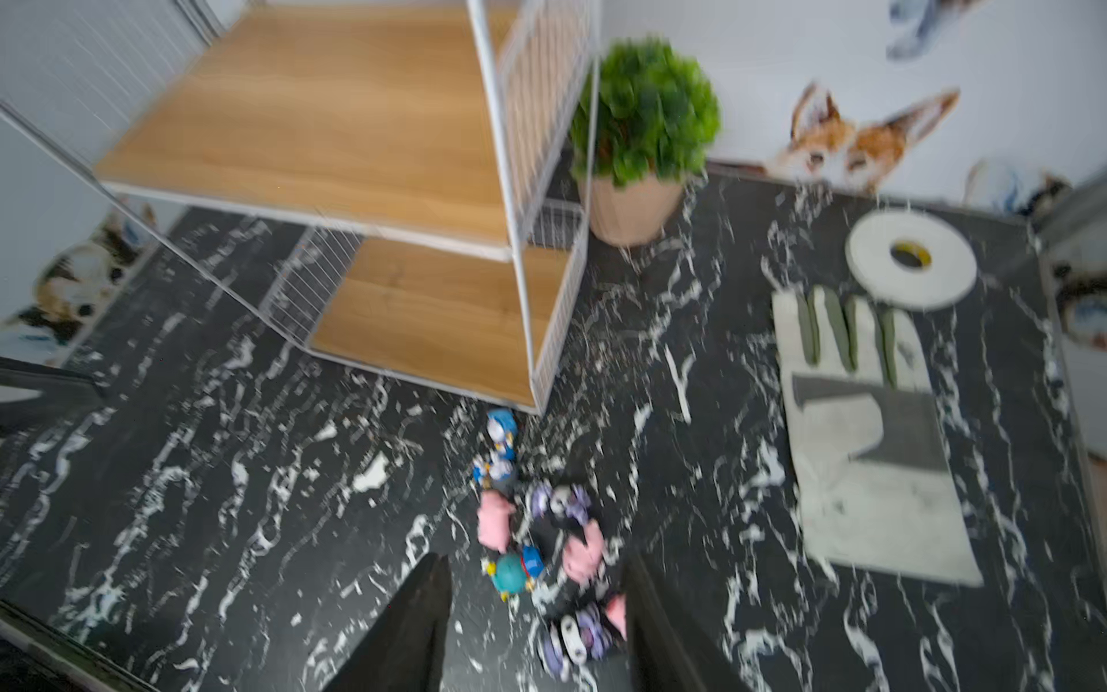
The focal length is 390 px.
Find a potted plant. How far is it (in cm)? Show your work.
Position in the image: (659, 106)
Edges: (596, 139), (706, 146)
Size in the image = √((706 - 596)² + (146 - 139)²) = 110 px
True size ≈ 9.9 cm
Distance = focal length · true size / size in the image = 390 · 9.9 / 110 = 35.1 cm
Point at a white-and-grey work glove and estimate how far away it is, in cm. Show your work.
Position in the image: (882, 517)
Edges: (791, 450), (938, 429)
Size in the image = √((938 - 791)² + (450 - 429)²) = 148 px
True size ≈ 14.0 cm
Distance = focal length · true size / size in the image = 390 · 14.0 / 148 = 36.9 cm
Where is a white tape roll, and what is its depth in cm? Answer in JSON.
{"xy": [908, 255], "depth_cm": 44.9}
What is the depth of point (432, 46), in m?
0.269
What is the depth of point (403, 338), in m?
0.454
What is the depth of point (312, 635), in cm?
35.7
